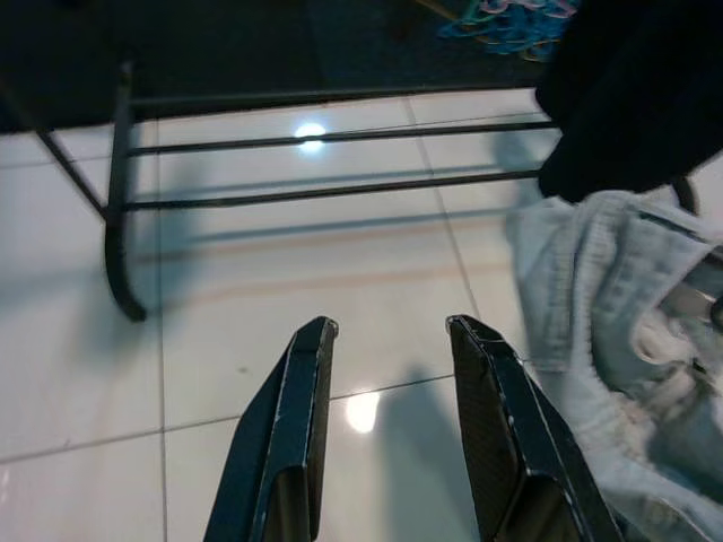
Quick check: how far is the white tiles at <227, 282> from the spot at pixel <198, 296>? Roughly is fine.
They're about 0.05 meters apart.
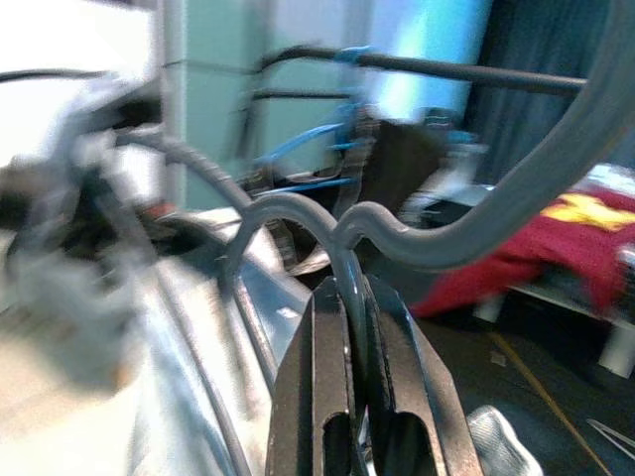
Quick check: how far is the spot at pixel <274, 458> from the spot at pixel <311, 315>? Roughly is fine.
They're about 0.03 meters apart.
